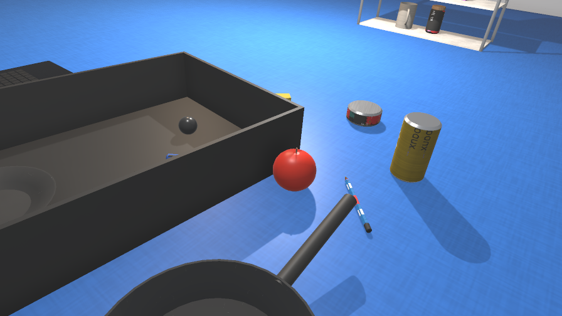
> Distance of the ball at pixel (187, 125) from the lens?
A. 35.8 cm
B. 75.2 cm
B. 75.2 cm
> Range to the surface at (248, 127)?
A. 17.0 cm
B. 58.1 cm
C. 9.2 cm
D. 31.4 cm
B. 58.1 cm
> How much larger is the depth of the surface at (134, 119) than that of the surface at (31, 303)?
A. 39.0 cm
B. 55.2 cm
A. 39.0 cm
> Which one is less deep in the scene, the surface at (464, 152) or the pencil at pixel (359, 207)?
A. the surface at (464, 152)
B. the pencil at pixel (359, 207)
B. the pencil at pixel (359, 207)
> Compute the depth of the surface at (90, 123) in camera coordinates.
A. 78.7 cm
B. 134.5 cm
A. 78.7 cm
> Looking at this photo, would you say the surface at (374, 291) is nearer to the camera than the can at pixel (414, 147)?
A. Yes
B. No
A. Yes
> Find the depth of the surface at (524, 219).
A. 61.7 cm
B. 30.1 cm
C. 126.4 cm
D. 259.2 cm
A. 61.7 cm
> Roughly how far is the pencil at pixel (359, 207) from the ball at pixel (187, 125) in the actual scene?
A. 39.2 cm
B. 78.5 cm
A. 39.2 cm
